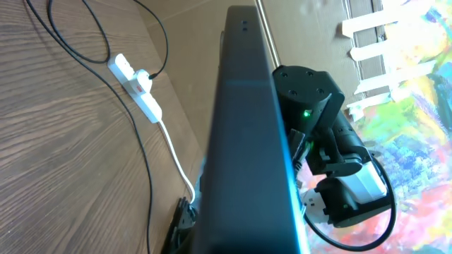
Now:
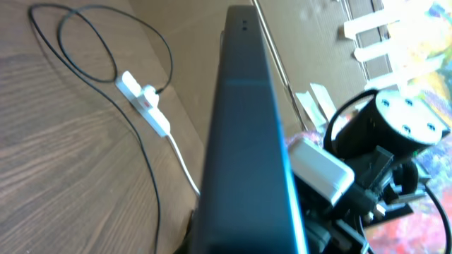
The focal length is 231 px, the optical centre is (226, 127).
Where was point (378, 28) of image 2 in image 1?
[376, 28]
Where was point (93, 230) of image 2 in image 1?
[79, 212]
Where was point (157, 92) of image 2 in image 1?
[150, 77]
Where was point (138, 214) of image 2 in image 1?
[126, 199]
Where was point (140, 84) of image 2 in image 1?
[134, 67]
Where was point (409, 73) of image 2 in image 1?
[401, 75]
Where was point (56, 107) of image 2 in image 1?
[44, 85]
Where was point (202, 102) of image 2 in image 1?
[195, 91]
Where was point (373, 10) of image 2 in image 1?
[372, 11]
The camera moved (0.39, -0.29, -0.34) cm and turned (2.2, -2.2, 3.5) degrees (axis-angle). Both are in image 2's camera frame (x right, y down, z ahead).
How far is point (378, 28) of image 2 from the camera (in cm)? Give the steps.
Same point in image 1: (376, 28)
Lens distortion: small
Without the rotation = (376, 28) rotated by (-2.2, 2.2, -3.5) degrees = (380, 27)
Shift in x = 380 - 378 = 2 px, too small to triangulate
Depth by eye ≈ 87.5 cm
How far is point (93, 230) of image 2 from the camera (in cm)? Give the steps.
Same point in image 1: (79, 212)
Lens distortion: small
Without the rotation = (79, 212) rotated by (-2.2, 2.2, -3.5) degrees = (95, 229)
Shift in x = 95 - 93 = 2 px, too small to triangulate
Depth by eye ≈ 34.4 cm
